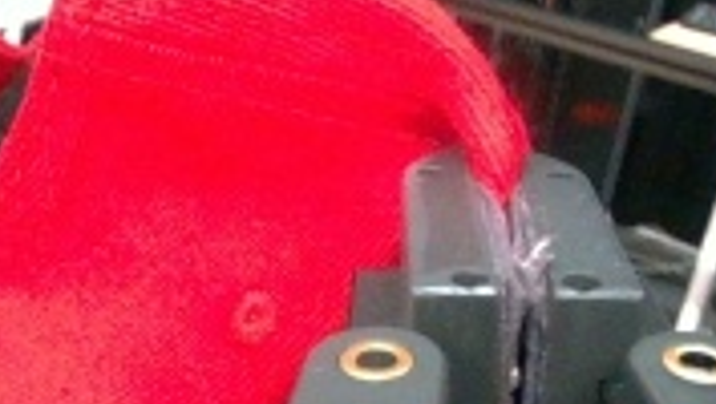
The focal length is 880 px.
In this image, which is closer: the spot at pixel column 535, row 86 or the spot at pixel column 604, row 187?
the spot at pixel column 604, row 187
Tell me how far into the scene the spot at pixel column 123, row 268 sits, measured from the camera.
0.4 ft
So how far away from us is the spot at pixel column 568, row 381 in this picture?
0.3 ft
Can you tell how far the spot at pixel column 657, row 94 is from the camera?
7.0 ft
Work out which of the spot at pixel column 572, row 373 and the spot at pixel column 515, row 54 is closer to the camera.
the spot at pixel column 572, row 373
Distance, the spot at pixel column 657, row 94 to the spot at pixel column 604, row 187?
1.7 ft
